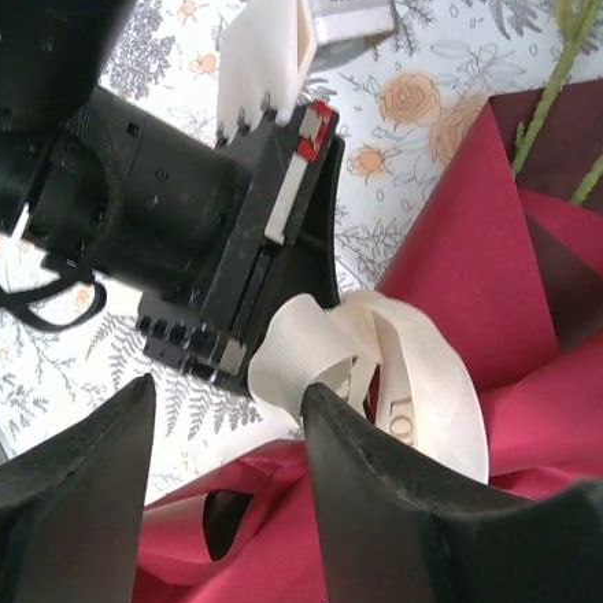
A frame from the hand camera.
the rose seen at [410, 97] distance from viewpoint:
29.1 cm.
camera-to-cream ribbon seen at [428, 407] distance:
17.3 cm.
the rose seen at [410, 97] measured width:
3.1 cm.
